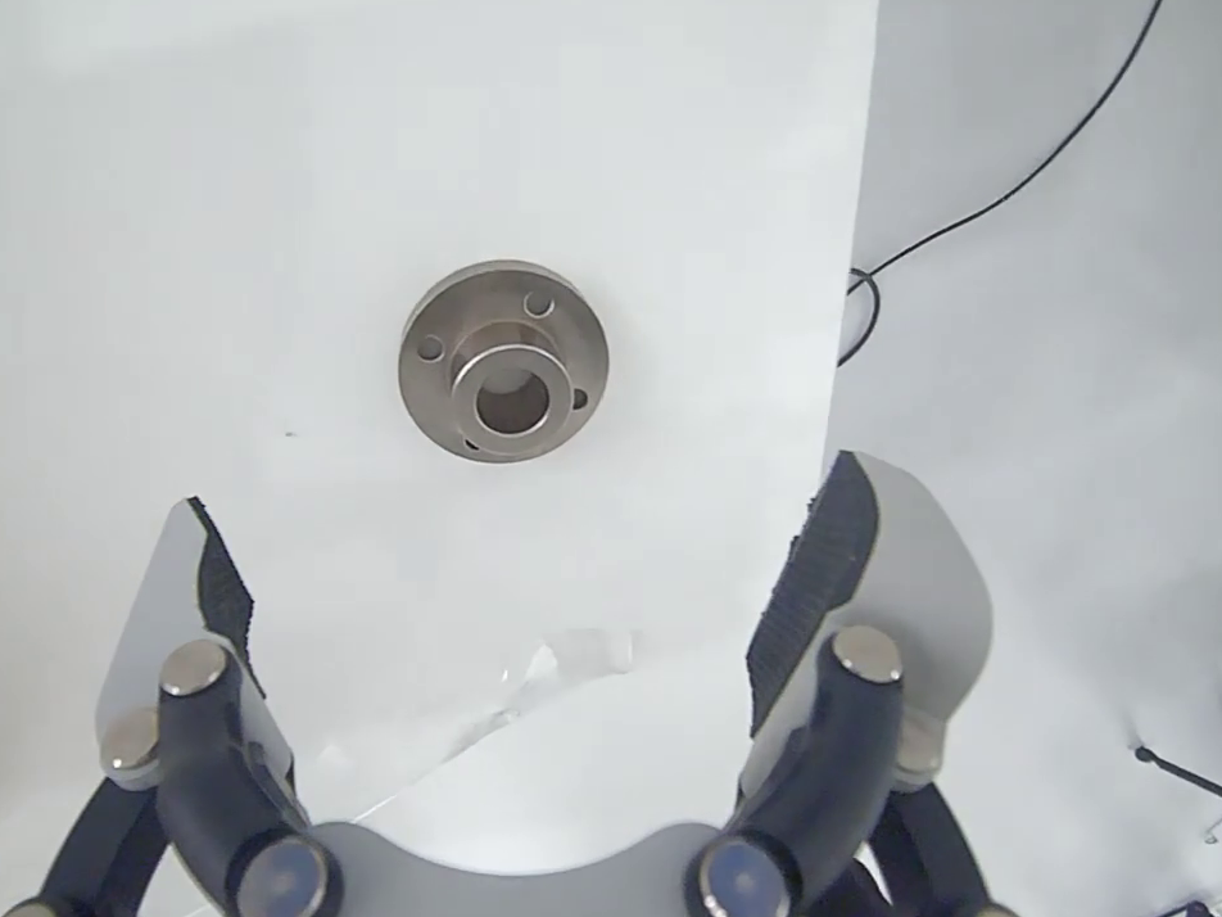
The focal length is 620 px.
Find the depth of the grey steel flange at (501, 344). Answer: The camera is 5.7 in from the grey steel flange at (501, 344).
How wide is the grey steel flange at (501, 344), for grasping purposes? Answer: Maybe 2.1 in.
